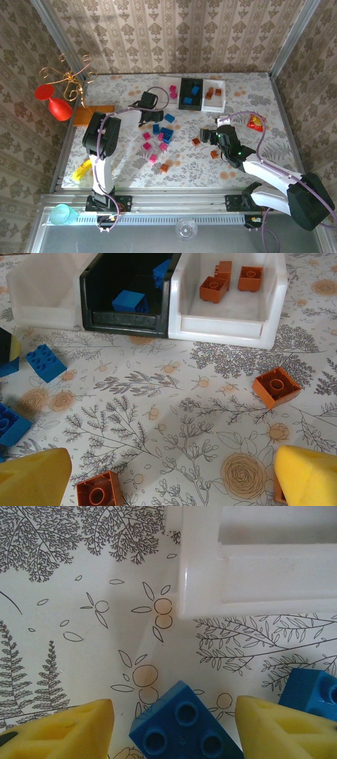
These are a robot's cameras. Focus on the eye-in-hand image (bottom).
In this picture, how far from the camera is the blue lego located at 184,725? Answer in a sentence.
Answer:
The camera depth at the blue lego located at 184,725 is 3.2 in.
